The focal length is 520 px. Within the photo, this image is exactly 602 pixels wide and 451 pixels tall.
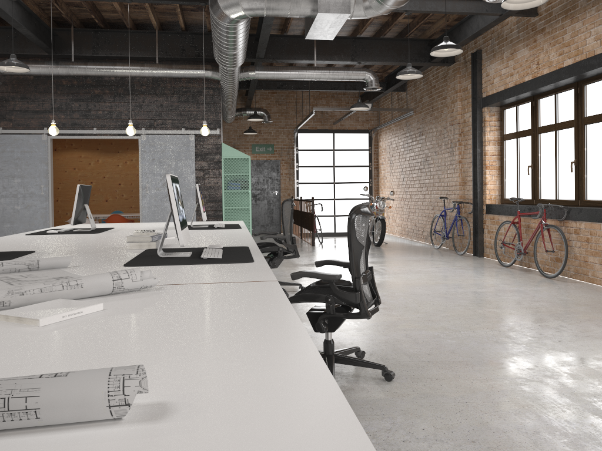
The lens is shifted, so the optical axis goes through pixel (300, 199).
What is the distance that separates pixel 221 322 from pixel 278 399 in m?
0.61

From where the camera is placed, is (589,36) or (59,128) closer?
(589,36)

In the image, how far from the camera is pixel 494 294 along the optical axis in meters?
5.72

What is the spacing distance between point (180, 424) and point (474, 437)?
1996 mm

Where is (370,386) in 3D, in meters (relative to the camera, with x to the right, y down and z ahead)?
(0.41, 1.10, 3.06)

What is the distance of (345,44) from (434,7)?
276 centimetres

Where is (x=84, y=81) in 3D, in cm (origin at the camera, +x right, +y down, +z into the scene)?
(-384, -208, 922)

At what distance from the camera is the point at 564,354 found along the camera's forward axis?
361 cm

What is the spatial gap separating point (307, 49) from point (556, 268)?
5.63 m

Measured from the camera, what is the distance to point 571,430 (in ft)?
8.08

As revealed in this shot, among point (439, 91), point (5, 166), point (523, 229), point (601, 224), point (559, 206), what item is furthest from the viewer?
point (439, 91)

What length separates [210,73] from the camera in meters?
8.94

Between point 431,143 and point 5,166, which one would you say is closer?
point 5,166

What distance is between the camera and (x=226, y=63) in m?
7.44

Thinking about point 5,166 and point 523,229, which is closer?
point 523,229

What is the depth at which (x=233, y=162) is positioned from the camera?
9.97m

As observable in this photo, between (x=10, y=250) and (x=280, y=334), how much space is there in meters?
2.99

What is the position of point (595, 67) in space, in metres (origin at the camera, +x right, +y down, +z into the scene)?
(3.48, -1.55, 6.15)

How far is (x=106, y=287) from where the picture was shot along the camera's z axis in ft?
6.26

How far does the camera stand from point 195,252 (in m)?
3.26

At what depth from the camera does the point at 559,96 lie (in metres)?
7.27

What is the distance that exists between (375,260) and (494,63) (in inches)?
148

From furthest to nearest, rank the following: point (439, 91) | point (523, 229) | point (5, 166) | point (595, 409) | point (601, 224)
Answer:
point (439, 91) → point (5, 166) → point (523, 229) → point (601, 224) → point (595, 409)
